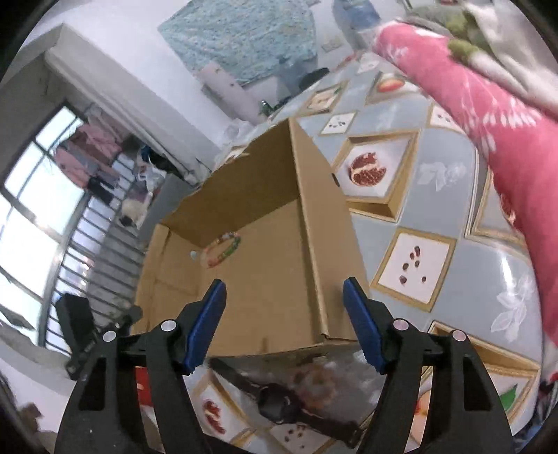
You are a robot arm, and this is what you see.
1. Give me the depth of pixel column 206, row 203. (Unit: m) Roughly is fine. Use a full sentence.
From where the picture was taken, pixel column 206, row 203 is about 0.31 m away.
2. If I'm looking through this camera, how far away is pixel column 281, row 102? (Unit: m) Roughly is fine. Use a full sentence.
Pixel column 281, row 102 has a depth from the camera of 1.65 m.
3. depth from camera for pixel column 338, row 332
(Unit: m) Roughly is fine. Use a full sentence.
The picture puts pixel column 338, row 332 at a depth of 0.10 m.
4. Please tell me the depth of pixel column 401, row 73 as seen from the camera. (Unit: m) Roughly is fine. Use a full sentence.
From the viewpoint of this photo, pixel column 401, row 73 is 0.29 m away.
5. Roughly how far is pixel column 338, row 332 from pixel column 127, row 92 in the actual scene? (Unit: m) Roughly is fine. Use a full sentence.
The actual distance between pixel column 338, row 332 and pixel column 127, row 92 is close to 2.07 m.
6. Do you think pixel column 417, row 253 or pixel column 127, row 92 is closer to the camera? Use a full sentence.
Depth-wise, of pixel column 417, row 253 and pixel column 127, row 92, the nearer is pixel column 417, row 253.
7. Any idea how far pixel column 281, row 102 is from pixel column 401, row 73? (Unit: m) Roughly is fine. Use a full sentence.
The 3D distance between pixel column 281, row 102 and pixel column 401, row 73 comes to 1.60 m.
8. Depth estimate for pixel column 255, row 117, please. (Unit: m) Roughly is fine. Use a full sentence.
Pixel column 255, row 117 sits 1.77 m from the camera.
